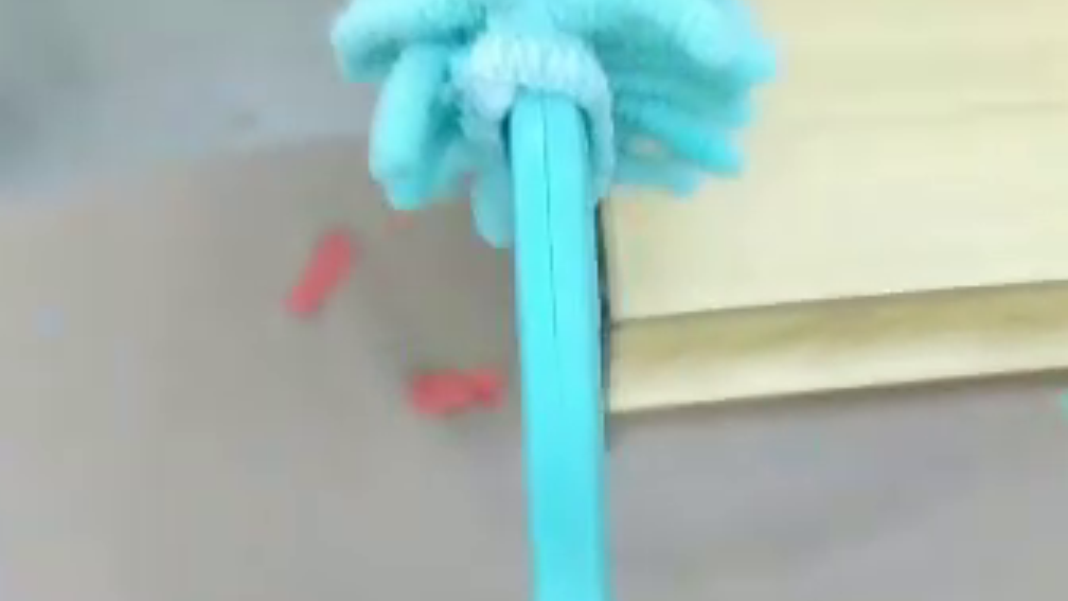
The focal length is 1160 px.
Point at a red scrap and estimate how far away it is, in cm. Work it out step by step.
Pixel: (335, 255)
Edge pixels: (302, 315), (345, 234)
Span in pixels = sqrt((345 - 302)^2 + (315 - 234)^2) = 92 px
Real span: about 5.4 cm
Depth = focal length * real span / span in pixels = 1160 * 5.4 / 92 = 68.1 cm
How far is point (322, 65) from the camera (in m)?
1.626
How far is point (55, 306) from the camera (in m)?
0.670
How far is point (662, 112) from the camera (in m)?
0.149
